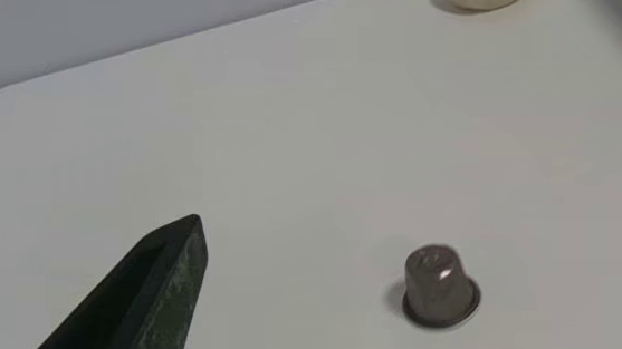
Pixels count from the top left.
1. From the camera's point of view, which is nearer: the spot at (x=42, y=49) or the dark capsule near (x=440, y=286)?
The dark capsule near (x=440, y=286), it seems.
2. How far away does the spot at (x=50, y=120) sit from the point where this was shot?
The camera is 55.9 centimeters from the spot at (x=50, y=120).
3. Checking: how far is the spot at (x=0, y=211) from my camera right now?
The depth is 48.0 centimeters.
